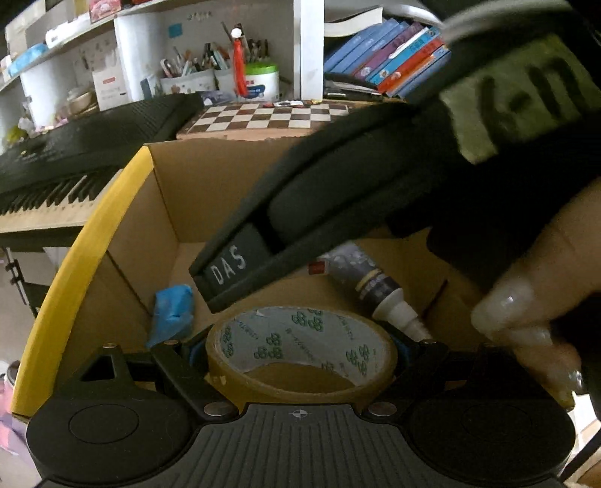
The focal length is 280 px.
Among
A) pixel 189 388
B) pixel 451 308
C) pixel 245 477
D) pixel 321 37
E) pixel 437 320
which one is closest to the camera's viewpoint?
pixel 245 477

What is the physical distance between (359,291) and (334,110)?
0.34 meters

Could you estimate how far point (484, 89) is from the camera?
32mm

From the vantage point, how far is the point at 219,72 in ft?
1.82

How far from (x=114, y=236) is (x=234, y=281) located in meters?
0.14

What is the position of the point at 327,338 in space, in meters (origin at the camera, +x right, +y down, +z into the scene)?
(0.013, 0.041, 0.140)

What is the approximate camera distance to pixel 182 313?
202 mm

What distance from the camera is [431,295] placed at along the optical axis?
206mm

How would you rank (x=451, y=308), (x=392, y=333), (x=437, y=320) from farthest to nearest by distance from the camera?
1. (x=437, y=320)
2. (x=451, y=308)
3. (x=392, y=333)

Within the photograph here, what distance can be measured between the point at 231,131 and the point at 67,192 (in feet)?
1.01

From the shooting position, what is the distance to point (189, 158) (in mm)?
206

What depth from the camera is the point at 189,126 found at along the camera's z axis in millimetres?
393

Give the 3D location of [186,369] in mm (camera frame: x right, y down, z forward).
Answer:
(-35, 34, 76)

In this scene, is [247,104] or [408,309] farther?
[247,104]

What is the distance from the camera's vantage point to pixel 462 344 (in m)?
0.16

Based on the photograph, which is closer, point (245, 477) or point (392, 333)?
point (245, 477)

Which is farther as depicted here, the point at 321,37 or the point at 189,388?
the point at 321,37

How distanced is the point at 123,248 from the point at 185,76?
583 millimetres

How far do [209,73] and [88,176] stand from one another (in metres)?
0.39

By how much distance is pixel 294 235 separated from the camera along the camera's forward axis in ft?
0.17

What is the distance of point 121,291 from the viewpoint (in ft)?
0.54

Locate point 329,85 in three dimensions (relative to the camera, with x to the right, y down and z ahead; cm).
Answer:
(5.4, -34.7, 47.9)

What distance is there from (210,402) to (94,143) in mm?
560
